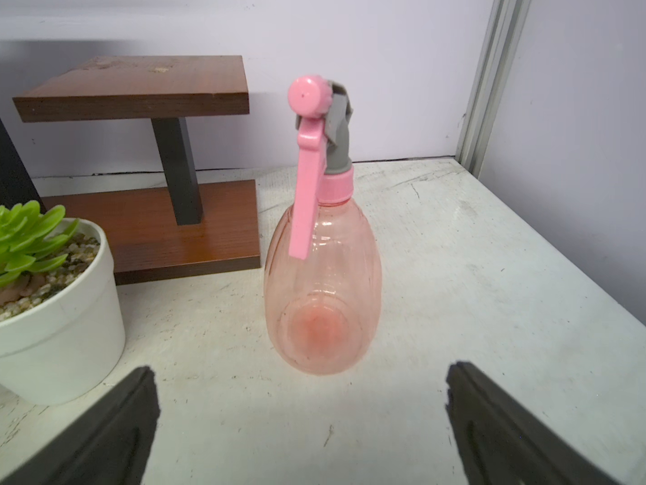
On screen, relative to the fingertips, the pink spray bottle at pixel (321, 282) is higher.
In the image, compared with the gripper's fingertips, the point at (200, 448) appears lower.
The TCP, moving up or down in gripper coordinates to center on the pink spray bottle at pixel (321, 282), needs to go 0.032 metres down.
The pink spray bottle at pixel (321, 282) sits 0.090 metres from the gripper's fingertips.
